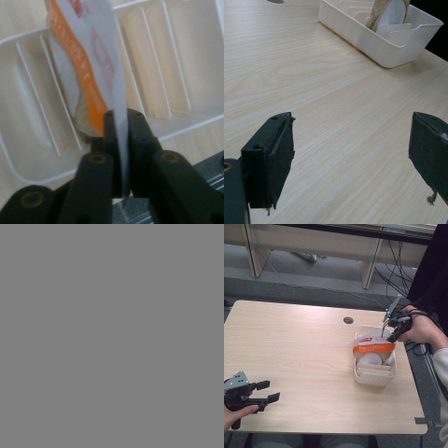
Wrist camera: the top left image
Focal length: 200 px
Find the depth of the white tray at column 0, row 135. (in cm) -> About 17.1 cm.
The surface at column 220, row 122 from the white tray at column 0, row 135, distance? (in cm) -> Approximately 30.5 cm.
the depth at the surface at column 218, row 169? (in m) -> It's 1.063 m away.
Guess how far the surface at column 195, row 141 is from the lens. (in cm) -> The surface at column 195, row 141 sits about 31.5 cm away.
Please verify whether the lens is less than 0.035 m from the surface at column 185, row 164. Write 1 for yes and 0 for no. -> 0
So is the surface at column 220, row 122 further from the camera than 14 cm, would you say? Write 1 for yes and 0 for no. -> 1
